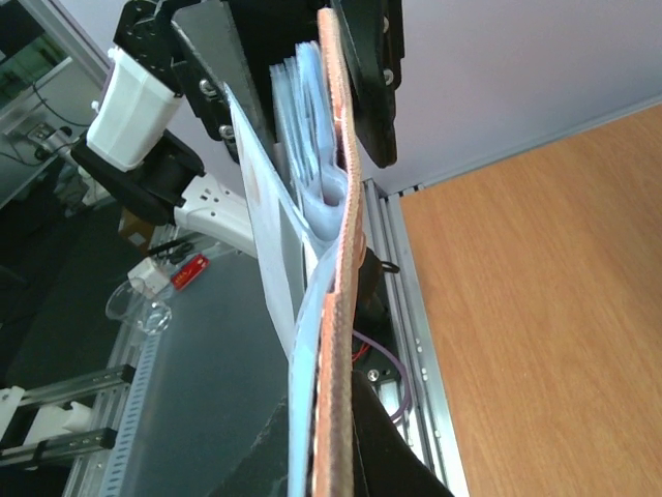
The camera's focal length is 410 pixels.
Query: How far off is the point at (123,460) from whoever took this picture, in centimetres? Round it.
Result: 64 cm
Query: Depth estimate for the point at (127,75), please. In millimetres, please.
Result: 302 mm
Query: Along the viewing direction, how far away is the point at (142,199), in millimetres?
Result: 448 mm
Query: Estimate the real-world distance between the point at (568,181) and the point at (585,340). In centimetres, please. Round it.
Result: 26 cm
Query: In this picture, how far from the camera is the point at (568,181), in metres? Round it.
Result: 0.61 m
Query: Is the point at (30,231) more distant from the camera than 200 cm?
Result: Yes
